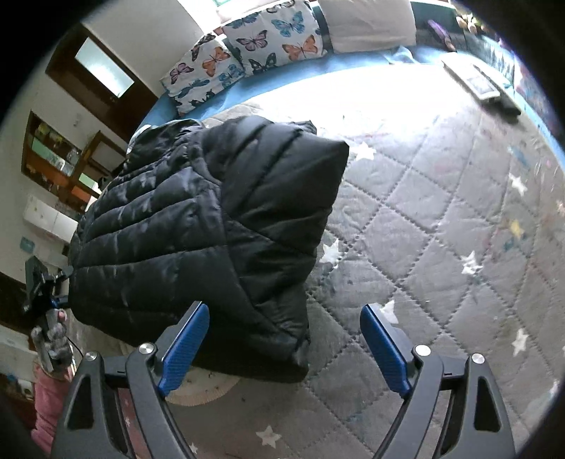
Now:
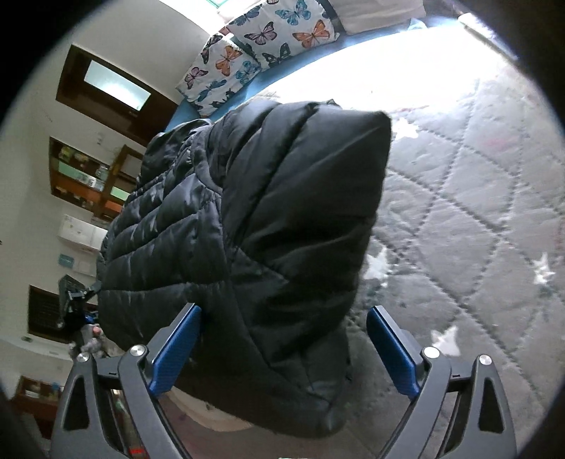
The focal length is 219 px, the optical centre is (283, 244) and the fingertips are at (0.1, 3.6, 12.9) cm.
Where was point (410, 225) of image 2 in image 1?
[359, 224]
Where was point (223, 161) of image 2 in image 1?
[222, 159]
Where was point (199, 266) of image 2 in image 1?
[195, 237]
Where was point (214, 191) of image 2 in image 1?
[212, 182]
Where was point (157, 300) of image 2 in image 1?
[149, 270]
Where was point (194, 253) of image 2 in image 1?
[190, 227]
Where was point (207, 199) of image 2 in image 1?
[205, 188]
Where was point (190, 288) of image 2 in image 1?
[183, 255]
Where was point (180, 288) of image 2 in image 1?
[174, 256]
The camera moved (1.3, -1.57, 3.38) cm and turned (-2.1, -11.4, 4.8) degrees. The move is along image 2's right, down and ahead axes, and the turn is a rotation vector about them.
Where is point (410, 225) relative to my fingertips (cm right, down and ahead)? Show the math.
In image 1: (359, 224)
Lens distortion: large, but it mostly cancels out here
Corrected for the turn = (359, 224) rotated by (2.1, 11.4, -4.8) degrees = (410, 205)
Shift in y = 205 - 225 = -20 px
Pixels from centre = 205 - 244 = -39 px
Depth = (focal length · move down - pixels from centre · move ahead) / shift = (219 · (-1.57) - (-39) · 3.38) / (-20) = (-343.83 - (-131.82)) / (-20) = -212.01 / (-20) = 10.6 cm
Right of the camera ≈ 7.0 cm
Down from the camera ≈ -1.0 cm
From the fingertips = (right, down, depth) - fingertips = (7.0, -1.0, 10.6) - (0.1, 3.6, 12.9) = (6.9, -4.6, -2.3) cm
Between the fingers? no
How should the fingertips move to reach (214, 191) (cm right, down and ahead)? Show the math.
In image 1: (212, 182)
Lens distortion: too large to triangulate
Depth by eye ≈ 12.4 cm
Right of the camera ≈ -4.1 cm
Down from the camera ≈ -3.2 cm
From the fingertips = (right, down, depth) - fingertips = (-4.1, -3.2, 12.4) - (0.1, 3.6, 12.9) = (-4.2, -6.8, -0.5) cm
Between the fingers? no
